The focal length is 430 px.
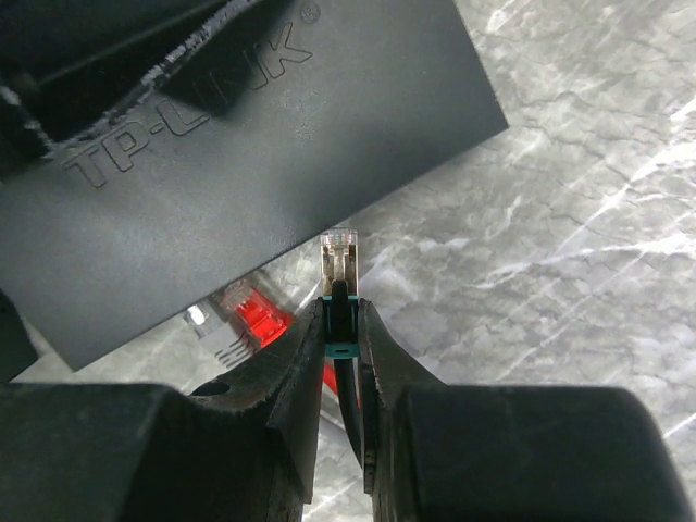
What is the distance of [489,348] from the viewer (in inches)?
6.73

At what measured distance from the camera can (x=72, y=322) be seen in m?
0.134

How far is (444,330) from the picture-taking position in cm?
16.8

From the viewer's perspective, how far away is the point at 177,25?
8.5cm

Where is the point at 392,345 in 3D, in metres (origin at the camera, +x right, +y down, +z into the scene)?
(0.009, 0.021, 0.103)

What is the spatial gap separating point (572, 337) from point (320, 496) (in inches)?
5.01

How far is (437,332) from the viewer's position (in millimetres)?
168

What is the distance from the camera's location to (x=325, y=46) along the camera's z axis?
11.6cm

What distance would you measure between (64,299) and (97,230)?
0.026 m

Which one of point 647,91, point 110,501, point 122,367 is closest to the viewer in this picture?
point 110,501

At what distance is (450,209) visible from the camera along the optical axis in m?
0.155

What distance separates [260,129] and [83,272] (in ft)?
0.230

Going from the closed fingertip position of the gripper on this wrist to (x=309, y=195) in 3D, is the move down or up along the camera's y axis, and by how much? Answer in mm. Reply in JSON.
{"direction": "up", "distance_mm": 37}

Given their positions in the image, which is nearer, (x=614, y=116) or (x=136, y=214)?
(x=136, y=214)

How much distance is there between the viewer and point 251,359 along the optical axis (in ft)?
0.308

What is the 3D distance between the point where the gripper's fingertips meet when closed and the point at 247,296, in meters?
0.034

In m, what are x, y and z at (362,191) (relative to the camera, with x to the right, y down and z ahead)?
(0.002, -0.020, 0.127)

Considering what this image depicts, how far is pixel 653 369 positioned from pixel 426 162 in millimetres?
137

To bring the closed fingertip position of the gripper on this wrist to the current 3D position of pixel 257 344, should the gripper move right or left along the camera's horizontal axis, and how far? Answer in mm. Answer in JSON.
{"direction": "left", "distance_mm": 31}

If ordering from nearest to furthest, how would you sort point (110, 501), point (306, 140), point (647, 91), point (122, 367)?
1. point (110, 501)
2. point (306, 140)
3. point (647, 91)
4. point (122, 367)

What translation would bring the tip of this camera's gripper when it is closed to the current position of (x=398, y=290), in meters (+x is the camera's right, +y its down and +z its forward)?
(0.021, -0.006, 0.013)

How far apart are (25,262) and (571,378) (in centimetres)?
20.1

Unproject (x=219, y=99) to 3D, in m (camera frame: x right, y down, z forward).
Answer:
(-0.038, -0.044, 0.118)

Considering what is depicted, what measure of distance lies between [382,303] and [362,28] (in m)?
0.094

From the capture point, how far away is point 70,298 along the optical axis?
13.2 centimetres

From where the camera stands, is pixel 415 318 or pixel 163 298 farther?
pixel 415 318
